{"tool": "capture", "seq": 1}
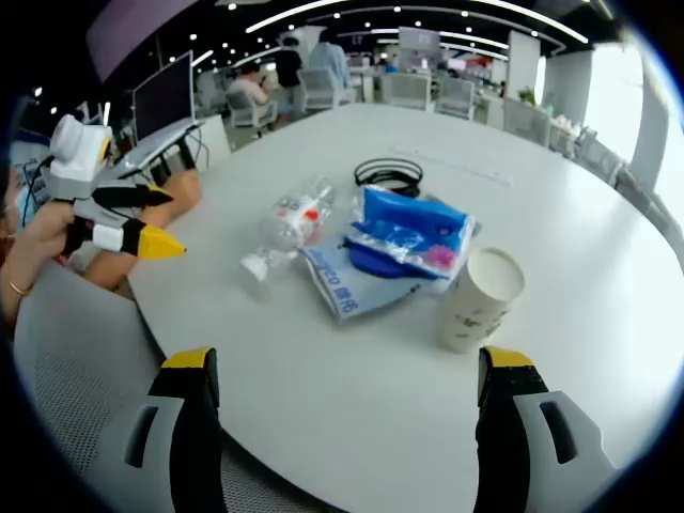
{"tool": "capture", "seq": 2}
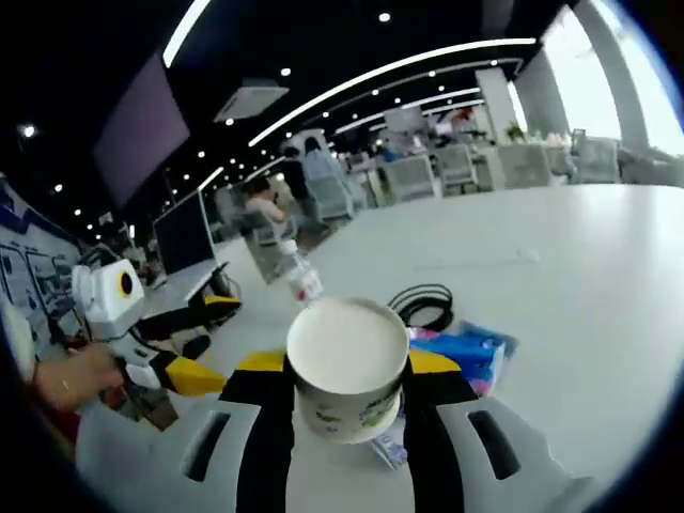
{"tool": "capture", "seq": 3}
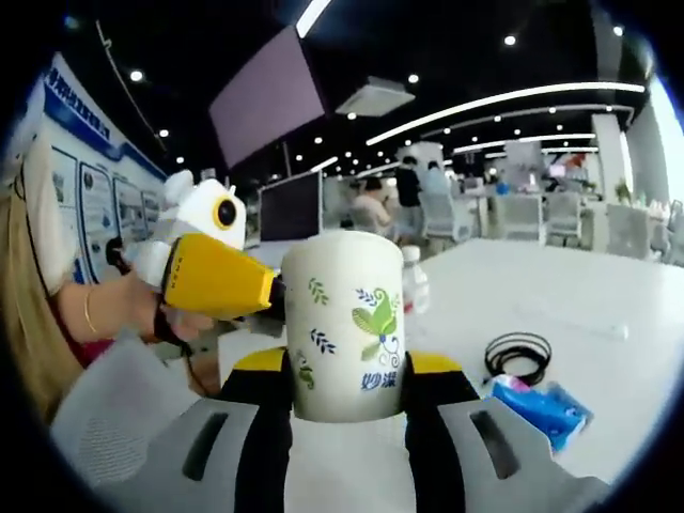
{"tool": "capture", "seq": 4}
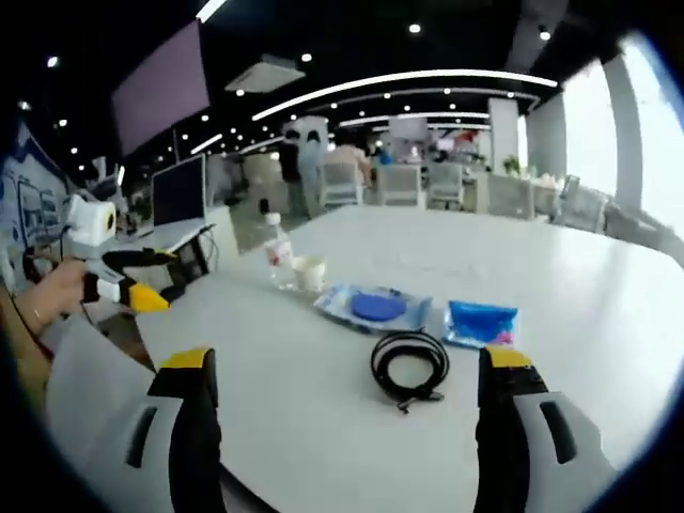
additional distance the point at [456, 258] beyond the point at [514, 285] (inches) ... 6.3
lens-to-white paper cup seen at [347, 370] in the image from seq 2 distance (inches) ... 3.2
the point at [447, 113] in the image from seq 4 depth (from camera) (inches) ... 188.9
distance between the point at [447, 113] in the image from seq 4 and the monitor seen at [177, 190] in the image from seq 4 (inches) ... 249.7
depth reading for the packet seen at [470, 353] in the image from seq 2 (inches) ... 8.0
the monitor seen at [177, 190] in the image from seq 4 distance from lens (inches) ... 25.4
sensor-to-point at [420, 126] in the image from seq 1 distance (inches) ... 25.7
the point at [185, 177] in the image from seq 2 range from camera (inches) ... 153.7
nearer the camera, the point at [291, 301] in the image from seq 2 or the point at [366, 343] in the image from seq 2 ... point at [366, 343] in the image from seq 2
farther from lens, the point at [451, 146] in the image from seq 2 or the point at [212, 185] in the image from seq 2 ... point at [212, 185] in the image from seq 2
